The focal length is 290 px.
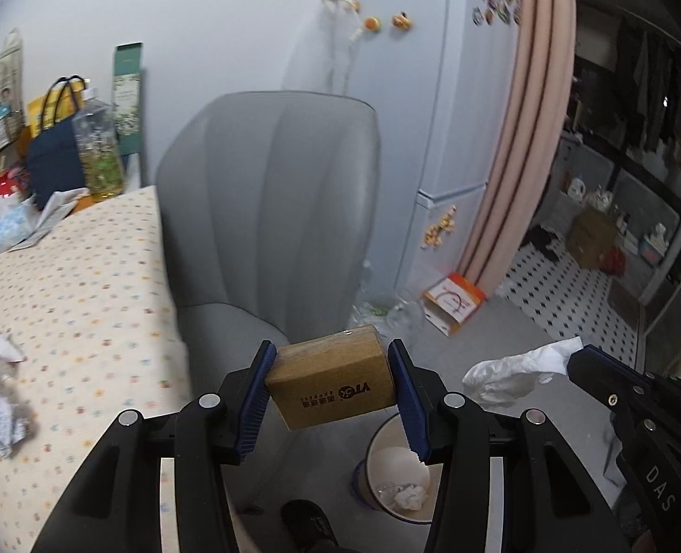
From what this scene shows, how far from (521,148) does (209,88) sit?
1.154 meters

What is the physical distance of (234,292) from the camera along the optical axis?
0.621 meters

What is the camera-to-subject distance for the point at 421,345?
1.136 metres

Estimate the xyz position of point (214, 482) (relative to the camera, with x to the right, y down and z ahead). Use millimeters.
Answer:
(-27, 46, 46)

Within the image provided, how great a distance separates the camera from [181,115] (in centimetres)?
73.4

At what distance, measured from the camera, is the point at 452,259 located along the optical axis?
1244 mm

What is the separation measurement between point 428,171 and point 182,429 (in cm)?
87.9

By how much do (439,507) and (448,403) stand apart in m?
0.035

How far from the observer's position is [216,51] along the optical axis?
656 millimetres

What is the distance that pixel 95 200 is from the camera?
15.87 inches

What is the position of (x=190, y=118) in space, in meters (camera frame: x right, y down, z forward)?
(-0.499, -0.534, 0.759)

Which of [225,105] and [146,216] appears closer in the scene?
[146,216]

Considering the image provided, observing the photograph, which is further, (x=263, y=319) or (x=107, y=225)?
(x=263, y=319)

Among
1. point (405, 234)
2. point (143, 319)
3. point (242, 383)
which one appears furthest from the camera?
point (405, 234)

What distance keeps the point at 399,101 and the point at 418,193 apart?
30.6 centimetres

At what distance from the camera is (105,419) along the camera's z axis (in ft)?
0.474

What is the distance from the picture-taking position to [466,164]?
0.862m

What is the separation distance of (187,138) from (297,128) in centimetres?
24.6

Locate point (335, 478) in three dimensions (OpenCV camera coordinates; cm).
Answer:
(-0.8, 62.8, 72.7)

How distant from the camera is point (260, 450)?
0.408 meters

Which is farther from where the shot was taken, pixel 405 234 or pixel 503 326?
pixel 503 326

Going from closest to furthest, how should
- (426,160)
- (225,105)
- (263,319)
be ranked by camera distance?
(225,105)
(263,319)
(426,160)

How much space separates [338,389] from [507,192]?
3.937 ft
